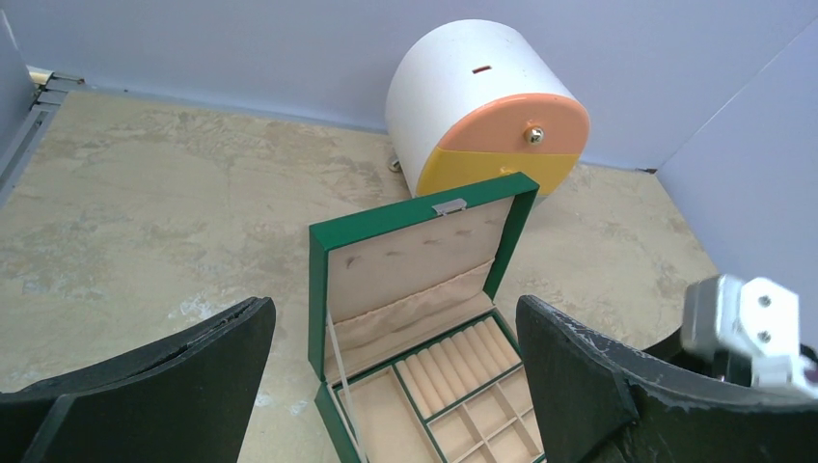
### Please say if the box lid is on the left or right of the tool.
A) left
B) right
A

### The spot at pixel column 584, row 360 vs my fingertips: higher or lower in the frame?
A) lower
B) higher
A

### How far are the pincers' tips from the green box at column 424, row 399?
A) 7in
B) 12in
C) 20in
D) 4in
B

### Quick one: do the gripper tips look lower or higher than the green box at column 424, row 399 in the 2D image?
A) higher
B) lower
A

